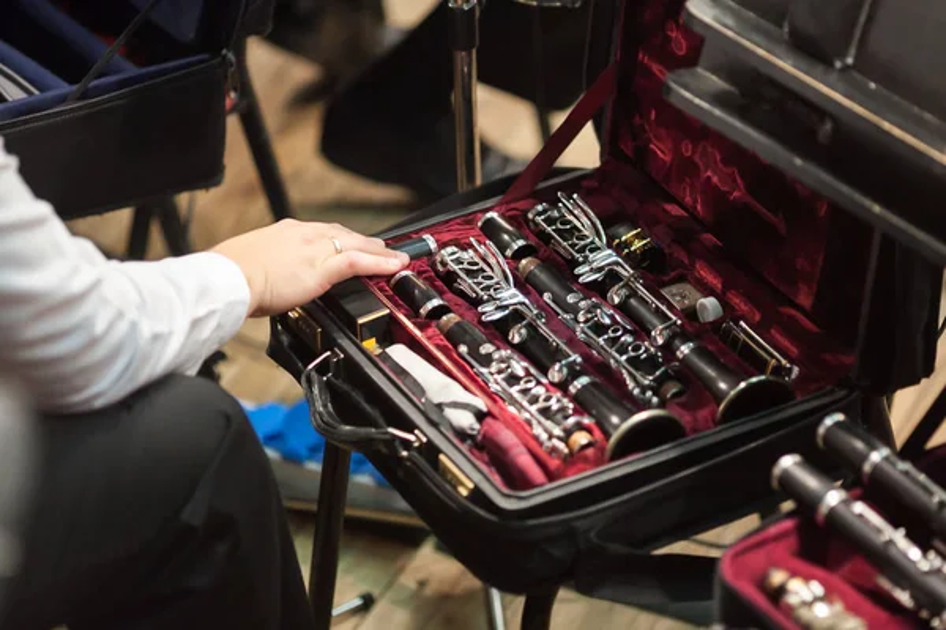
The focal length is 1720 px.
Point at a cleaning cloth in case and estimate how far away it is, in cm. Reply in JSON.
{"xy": [442, 391], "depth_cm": 162.7}
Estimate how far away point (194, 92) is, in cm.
199.9
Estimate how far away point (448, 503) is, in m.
1.512
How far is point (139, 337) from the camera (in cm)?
145.5
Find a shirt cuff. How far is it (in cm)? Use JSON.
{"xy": [223, 290], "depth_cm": 154.1}
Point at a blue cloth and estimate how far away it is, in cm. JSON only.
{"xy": [298, 437], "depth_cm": 221.9}
